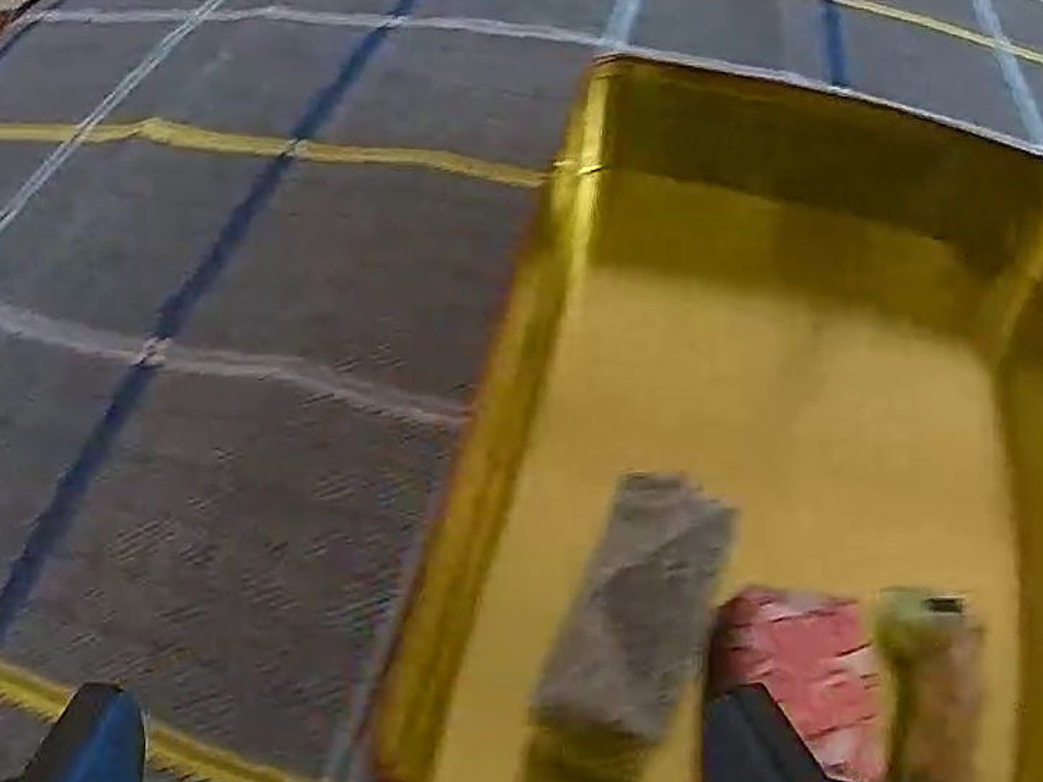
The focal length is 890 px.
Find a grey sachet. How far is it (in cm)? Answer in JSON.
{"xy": [634, 621], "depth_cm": 16.4}
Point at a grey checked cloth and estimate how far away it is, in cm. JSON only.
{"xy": [81, 405], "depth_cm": 25.1}
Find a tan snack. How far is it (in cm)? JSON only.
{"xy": [937, 693], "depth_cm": 17.2}
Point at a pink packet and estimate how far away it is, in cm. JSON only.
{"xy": [800, 679], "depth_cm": 16.4}
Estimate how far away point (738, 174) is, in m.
0.276
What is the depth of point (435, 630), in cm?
16.9
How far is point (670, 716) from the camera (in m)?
0.153
